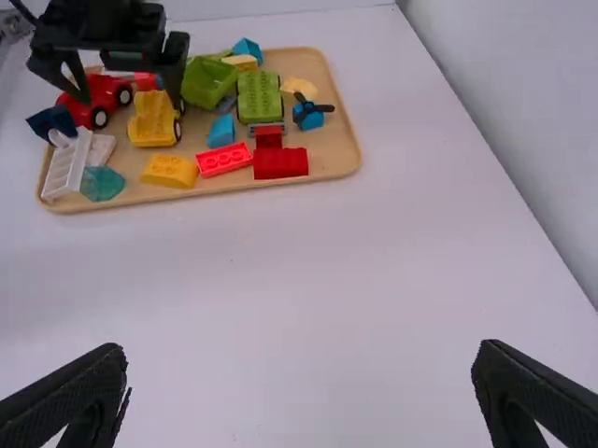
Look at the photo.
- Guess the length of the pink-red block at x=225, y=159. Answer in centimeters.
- Around 6.4cm.
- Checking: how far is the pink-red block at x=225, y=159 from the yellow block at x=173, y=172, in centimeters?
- Around 6.4cm.
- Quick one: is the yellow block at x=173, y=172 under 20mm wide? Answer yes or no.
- No.
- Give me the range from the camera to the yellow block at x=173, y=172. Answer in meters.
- Around 0.414m.
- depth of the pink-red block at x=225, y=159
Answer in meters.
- Around 0.443m.
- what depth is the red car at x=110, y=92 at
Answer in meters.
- Around 0.481m.
